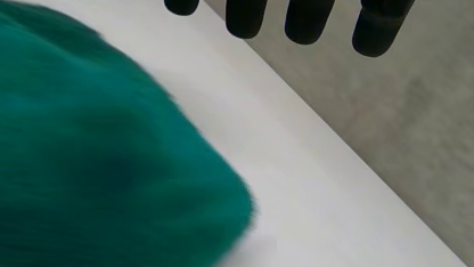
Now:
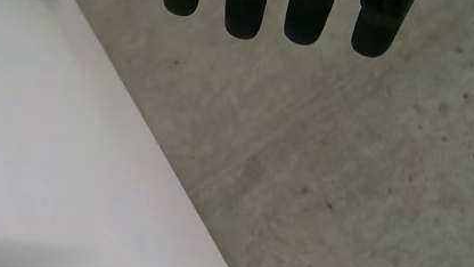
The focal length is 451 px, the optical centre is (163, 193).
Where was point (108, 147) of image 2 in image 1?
[264, 118]
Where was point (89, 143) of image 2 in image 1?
[249, 121]
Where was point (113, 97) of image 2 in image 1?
[241, 58]
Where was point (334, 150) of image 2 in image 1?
out of view
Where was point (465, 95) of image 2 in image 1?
out of view
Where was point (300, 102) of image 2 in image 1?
[465, 1]
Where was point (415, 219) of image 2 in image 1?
out of view
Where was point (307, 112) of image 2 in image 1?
out of view
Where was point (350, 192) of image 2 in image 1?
out of view
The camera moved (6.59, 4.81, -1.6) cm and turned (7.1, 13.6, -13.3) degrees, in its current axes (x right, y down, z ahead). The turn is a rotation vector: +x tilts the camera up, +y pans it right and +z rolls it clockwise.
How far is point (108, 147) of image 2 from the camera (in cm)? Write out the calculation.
Match in image 1: (264, 118)
Lens distortion: small
With the camera's turn undone = (264, 118) rotated by (-7.1, -13.6, 13.3) degrees = (163, 188)
Disparity in x = 163 - 108 = 55 px
Pixels from centre = 163 - 163 = 0 px
Depth = (focal length × move right - pixels from centre × move ahead) / disparity = (451 × 6.59 - 0 × (-1.6)) / 55 = (2972.09 - 0) / 55 = 2972.09 / 55 = 54.0 cm
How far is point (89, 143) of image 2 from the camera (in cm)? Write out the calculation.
Match in image 1: (249, 121)
Lens distortion: small
With the camera's turn undone = (249, 121) rotated by (-7.1, -13.6, 13.3) degrees = (149, 187)
Disparity in x = 149 - 89 = 60 px
Pixels from centre = 149 - 163 = -14 px
Depth = (focal length × move right - pixels from centre × move ahead) / disparity = (451 × 6.59 - (-14) × (-1.6)) / 60 = (2972.09 - 22.4) / 60 = 2949.69 / 60 = 49.2 cm
